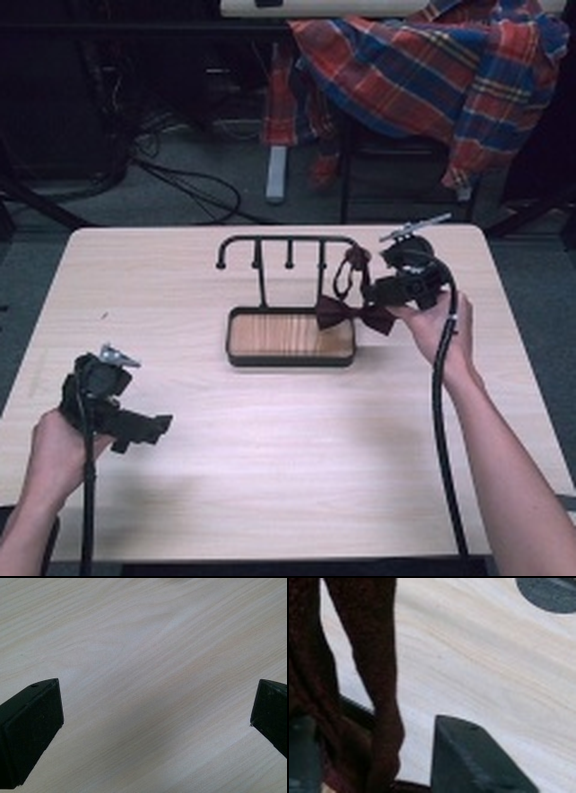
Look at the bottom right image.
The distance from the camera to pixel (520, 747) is 25 cm.
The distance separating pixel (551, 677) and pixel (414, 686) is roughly 8 cm.
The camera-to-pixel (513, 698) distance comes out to 26 cm.
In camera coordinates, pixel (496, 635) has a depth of 28 cm.
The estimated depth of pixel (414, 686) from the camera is 26 cm.
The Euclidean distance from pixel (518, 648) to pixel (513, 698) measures 3 cm.
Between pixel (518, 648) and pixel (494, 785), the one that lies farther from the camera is pixel (518, 648).
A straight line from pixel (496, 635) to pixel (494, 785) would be 21 cm long.
